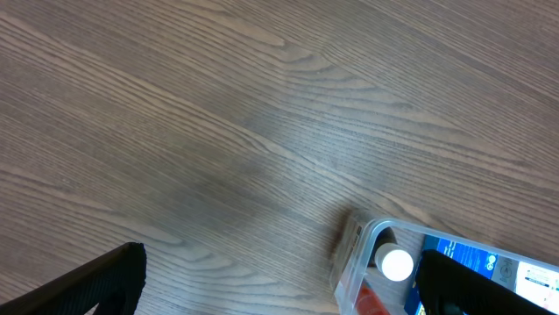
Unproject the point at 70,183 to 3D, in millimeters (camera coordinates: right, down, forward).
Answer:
(-257, 32, 348)

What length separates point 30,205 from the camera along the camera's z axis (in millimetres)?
346

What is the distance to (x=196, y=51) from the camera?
35.2 centimetres

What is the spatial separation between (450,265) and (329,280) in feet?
1.055

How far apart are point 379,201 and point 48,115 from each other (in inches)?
16.83

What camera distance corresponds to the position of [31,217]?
346mm

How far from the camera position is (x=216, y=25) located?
1.158 ft

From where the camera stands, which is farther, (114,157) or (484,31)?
(484,31)

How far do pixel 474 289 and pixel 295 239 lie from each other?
1.016 feet

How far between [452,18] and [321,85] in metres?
0.198

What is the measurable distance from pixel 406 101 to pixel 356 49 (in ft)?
0.308

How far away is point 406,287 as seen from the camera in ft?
1.245

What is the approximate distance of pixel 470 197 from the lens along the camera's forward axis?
1.251 ft

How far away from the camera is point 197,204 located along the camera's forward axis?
1.175ft

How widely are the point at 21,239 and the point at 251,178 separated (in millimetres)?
291

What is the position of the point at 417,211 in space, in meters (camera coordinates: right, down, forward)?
(0.184, 0.073, 0.377)

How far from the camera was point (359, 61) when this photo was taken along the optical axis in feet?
1.201

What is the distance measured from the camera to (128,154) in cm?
35.1

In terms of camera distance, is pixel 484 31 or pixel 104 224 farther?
pixel 484 31

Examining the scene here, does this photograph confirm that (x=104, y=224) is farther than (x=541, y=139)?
No

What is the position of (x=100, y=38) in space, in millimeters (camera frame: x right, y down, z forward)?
(-218, -145, 345)
